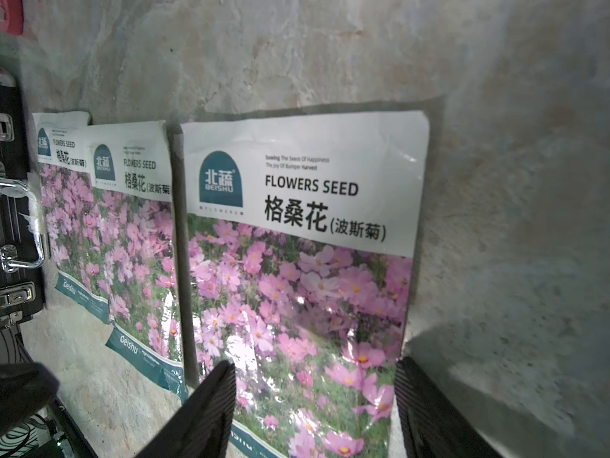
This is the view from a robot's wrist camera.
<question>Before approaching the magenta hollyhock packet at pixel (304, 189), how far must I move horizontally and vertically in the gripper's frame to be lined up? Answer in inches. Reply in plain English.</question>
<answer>To center the magenta hollyhock packet at pixel (304, 189) on the tool axis, the gripper moves 0.1 inches left and 2.1 inches up.</answer>
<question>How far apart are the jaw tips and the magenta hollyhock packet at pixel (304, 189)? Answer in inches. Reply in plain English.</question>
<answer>About 2.6 inches from the magenta hollyhock packet at pixel (304, 189).</answer>
